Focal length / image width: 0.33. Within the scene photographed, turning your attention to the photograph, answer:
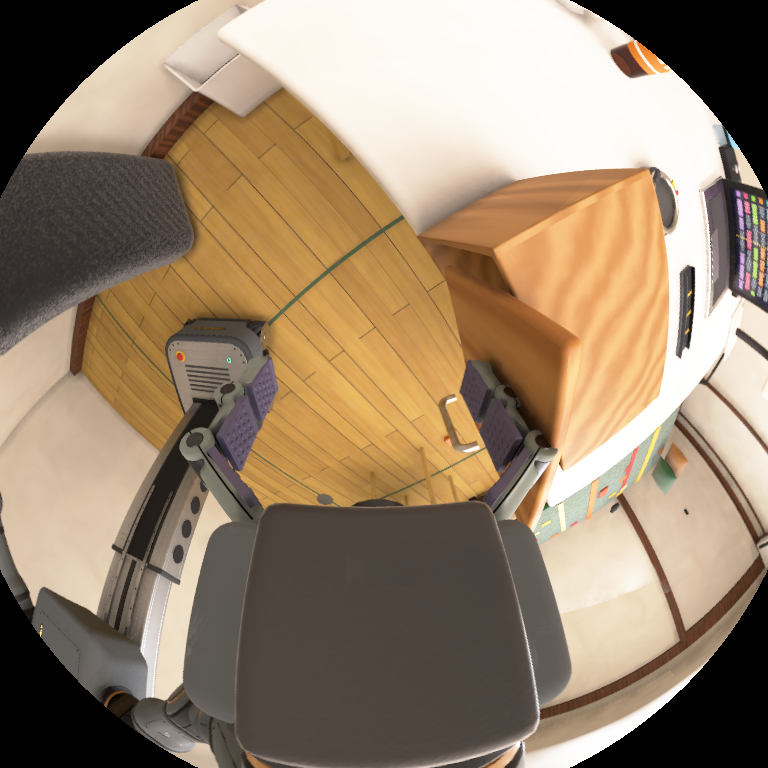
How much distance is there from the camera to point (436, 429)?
1.391m

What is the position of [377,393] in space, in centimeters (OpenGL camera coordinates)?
(-3.1, -4.5, -122.7)

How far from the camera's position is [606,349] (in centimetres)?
11.1

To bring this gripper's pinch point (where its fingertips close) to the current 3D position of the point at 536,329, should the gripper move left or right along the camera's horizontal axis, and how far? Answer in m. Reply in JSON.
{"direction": "right", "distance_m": 0.057}

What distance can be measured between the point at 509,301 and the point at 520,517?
14.6 cm

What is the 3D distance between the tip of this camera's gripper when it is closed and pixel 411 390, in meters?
1.100

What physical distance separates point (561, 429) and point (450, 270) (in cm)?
11.9

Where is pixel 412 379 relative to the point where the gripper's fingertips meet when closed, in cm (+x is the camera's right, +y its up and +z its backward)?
(14.1, 1.5, -105.6)

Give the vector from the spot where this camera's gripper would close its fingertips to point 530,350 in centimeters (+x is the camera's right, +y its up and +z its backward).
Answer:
(6.0, 0.6, 5.9)

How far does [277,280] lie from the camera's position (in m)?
0.893

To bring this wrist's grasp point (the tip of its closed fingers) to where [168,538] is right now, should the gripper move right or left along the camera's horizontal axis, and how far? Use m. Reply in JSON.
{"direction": "left", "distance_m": 0.558}

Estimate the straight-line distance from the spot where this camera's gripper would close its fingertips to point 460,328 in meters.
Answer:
0.083

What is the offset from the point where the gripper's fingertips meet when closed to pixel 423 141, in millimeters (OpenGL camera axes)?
(44, 218, -21)

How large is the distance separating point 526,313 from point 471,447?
160 millimetres

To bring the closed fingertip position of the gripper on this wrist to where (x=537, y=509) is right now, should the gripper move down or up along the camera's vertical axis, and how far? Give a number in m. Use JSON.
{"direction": "down", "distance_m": 0.076}

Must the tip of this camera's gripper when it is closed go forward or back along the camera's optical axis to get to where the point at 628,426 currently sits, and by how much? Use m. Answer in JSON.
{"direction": "forward", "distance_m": 0.288}

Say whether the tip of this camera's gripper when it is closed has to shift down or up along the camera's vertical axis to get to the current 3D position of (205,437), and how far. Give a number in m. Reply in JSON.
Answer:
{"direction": "down", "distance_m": 0.025}

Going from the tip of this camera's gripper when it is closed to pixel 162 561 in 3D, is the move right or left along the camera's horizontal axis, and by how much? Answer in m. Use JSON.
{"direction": "left", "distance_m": 0.548}

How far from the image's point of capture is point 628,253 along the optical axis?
79 mm

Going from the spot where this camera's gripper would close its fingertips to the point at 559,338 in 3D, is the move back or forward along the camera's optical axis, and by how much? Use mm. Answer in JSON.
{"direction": "back", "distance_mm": 79}
